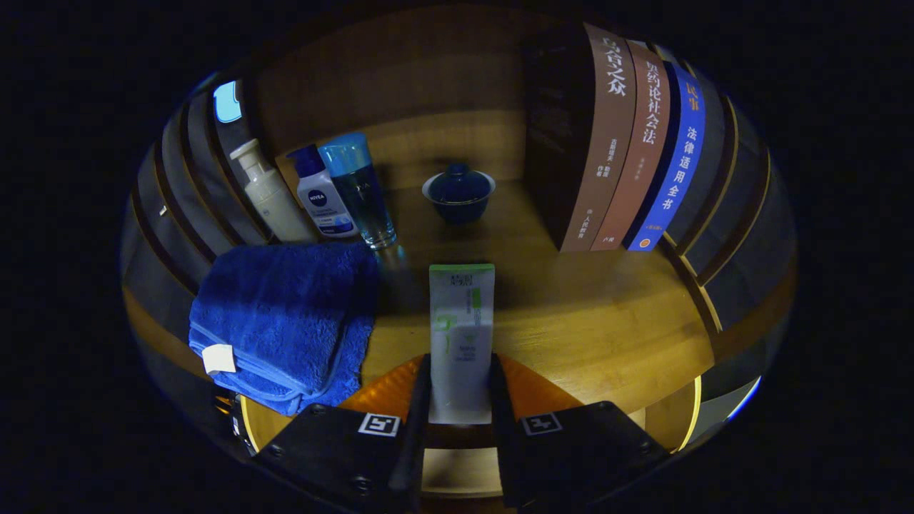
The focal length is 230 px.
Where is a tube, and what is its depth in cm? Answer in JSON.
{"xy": [461, 335], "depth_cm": 11.8}
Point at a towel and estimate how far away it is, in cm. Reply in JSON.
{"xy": [285, 321], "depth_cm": 11.7}
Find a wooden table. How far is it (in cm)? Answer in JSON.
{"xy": [571, 321], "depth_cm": 16.8}
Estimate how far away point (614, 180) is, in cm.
14.2
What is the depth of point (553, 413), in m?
0.062
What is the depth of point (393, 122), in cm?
22.9
